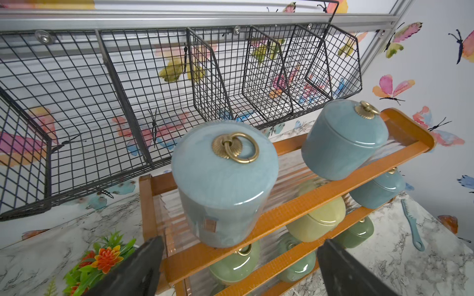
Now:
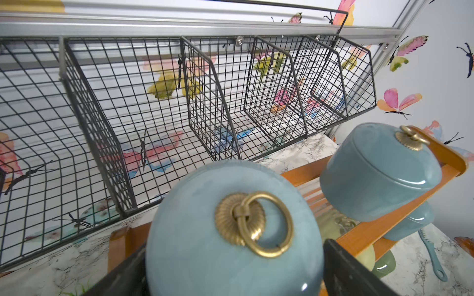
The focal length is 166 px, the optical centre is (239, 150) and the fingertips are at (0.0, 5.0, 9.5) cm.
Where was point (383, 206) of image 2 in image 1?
[347, 165]
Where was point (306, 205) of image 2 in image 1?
[272, 145]
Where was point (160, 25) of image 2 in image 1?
[170, 18]
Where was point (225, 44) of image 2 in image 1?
[224, 33]
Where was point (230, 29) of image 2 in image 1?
[228, 20]
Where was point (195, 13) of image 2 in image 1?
[199, 6]
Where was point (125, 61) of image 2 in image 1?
[142, 48]
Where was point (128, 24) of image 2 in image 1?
[145, 18]
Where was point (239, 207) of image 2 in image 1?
[225, 137]
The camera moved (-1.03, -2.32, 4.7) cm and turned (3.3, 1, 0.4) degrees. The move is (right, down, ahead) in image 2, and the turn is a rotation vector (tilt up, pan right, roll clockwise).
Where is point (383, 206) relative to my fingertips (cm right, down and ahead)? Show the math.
In image 1: (347, 165)
Lens distortion: small
With the camera's turn undone = (347, 165) rotated by (-3.3, -1, -0.4) degrees = (344, 174)
Parallax in x = 344 - 383 = -39 px
Pixels from centre = 344 - 239 = 105 px
Depth = (focal length · move right - pixels from centre · move ahead) / parallax = (166 · (-1.03) - 105 · 4.7) / (-39) = (-170.98 - 493.5) / (-39) = -664.48 / (-39) = 17.0 cm
Right of the camera ≈ 14.7 cm
Down from the camera ≈ 5.4 cm
Offset = (right, down, depth) - fingertips = (14.7, 5.4, 17.0) - (0.0, 5.0, 9.5) = (14.7, 0.4, 7.5) cm
Between the fingers? no
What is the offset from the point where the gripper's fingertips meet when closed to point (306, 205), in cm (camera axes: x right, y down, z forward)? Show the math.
In image 1: (272, 145)
Lens distortion: small, but non-square pixels can throw off triangulation
Depth by eye ≈ 8.4 cm
Right of the camera ≈ 3.4 cm
Down from the camera ≈ 2.6 cm
Offset = (right, down, depth) - fingertips = (3.4, 2.6, 8.4) - (0.0, 5.0, 9.5) = (3.4, -2.4, -1.1) cm
Between the fingers? no
